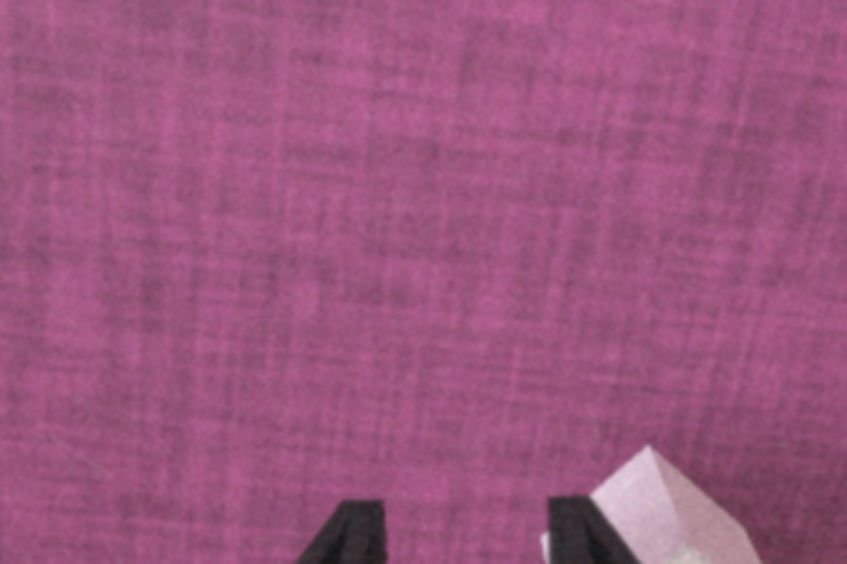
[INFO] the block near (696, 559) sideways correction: Right 0.038m.
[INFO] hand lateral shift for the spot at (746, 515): Right 0.056m.
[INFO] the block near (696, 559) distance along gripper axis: 0.030m.
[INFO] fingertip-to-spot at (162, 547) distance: 0.094m.
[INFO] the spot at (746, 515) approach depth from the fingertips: 0.060m.
